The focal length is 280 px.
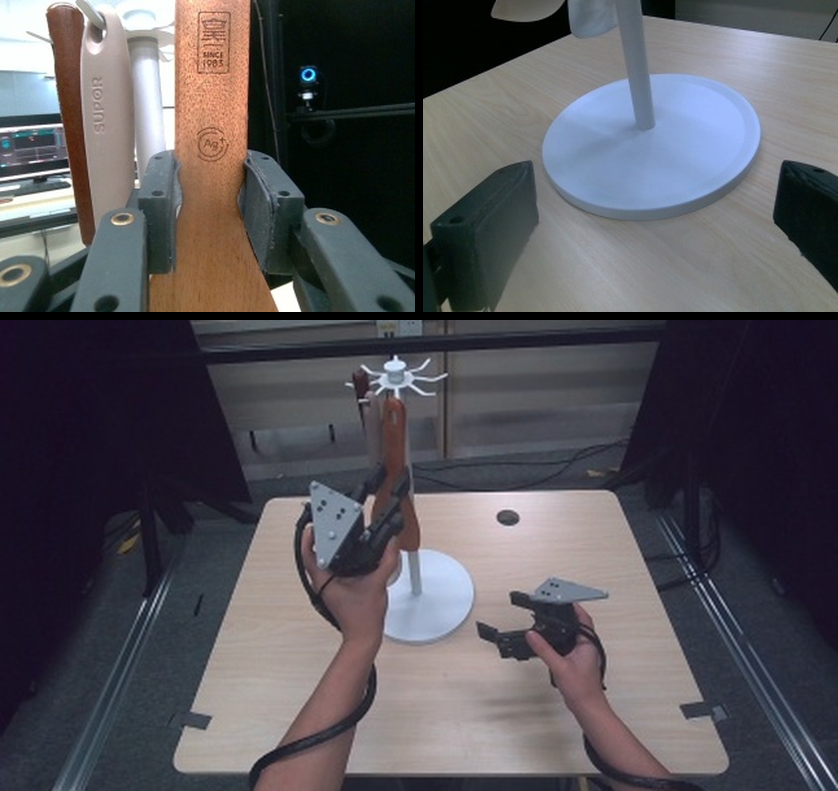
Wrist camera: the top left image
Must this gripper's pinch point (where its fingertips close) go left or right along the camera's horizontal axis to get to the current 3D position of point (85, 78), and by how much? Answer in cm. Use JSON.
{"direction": "left", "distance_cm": 5.3}

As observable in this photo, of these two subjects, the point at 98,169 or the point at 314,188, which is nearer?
the point at 98,169

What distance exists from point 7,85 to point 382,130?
4.123 meters

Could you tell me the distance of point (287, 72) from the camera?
56.58 inches

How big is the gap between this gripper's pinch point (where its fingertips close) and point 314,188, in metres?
1.460

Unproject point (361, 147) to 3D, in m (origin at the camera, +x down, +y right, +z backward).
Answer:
(-0.035, 0.636, -1.227)

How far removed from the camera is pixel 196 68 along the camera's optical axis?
97mm

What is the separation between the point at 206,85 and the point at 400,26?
4.007 feet

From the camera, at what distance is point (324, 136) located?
1366 millimetres

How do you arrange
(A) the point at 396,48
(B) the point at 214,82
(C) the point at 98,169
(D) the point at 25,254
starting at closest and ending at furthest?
(B) the point at 214,82 < (C) the point at 98,169 < (A) the point at 396,48 < (D) the point at 25,254

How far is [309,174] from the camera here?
148.2cm

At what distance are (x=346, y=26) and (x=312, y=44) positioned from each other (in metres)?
0.159

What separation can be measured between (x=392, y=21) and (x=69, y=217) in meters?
1.330

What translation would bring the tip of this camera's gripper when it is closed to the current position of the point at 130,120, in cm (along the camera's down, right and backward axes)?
(-2.4, -3.5, -1.4)

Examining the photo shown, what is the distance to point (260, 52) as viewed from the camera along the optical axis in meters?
1.383

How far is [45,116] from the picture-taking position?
1.494 m

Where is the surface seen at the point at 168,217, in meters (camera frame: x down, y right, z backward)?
(0.017, -0.010, -0.075)

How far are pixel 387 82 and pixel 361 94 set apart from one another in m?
0.100

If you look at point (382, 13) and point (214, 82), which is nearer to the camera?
point (214, 82)

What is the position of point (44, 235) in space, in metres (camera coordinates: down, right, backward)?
(0.348, -0.710, -1.162)

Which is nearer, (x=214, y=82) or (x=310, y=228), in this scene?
(x=310, y=228)

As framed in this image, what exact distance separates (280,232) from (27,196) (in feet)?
4.851

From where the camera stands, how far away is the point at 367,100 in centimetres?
116.1

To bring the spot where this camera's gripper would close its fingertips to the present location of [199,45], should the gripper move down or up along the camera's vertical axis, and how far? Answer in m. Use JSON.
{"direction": "up", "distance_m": 0.045}

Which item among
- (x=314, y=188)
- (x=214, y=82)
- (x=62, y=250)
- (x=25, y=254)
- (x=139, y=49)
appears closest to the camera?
(x=214, y=82)

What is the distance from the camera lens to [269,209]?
79 millimetres

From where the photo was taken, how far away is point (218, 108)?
0.100m
